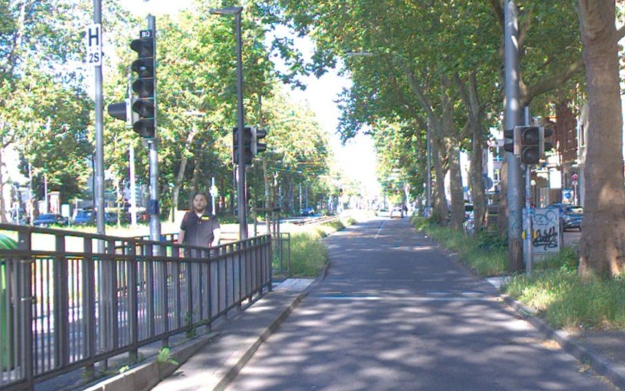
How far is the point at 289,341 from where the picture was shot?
1362 centimetres

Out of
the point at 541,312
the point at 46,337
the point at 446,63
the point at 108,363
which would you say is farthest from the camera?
the point at 446,63

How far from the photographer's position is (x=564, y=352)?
12.4 m

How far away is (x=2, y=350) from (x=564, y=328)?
898 centimetres

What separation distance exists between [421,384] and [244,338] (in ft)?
11.4

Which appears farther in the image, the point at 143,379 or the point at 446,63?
the point at 446,63

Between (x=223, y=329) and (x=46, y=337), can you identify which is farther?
(x=223, y=329)

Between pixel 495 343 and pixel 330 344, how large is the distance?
6.68 ft

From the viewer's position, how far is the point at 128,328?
8.98m

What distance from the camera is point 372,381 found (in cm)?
1032

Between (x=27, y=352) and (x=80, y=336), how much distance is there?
3.70 feet

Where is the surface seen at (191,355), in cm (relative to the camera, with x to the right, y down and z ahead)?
(-117, 148, 1091)

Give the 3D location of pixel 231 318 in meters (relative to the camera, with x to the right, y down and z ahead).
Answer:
(-1.10, 1.61, 15.40)

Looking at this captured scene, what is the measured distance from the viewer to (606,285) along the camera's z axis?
15.0 m

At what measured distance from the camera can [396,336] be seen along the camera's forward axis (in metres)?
14.2

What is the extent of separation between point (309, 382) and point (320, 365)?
1095mm

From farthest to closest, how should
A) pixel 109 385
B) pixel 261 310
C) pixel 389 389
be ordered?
1. pixel 261 310
2. pixel 389 389
3. pixel 109 385

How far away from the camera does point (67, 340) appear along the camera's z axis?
710cm

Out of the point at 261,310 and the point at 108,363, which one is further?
the point at 261,310

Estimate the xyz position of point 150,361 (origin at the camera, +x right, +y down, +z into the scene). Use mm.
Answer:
(-1358, 1338, 9540)

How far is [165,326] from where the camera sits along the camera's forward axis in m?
10.6

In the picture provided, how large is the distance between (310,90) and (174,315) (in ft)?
65.3

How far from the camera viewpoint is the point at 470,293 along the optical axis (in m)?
20.9
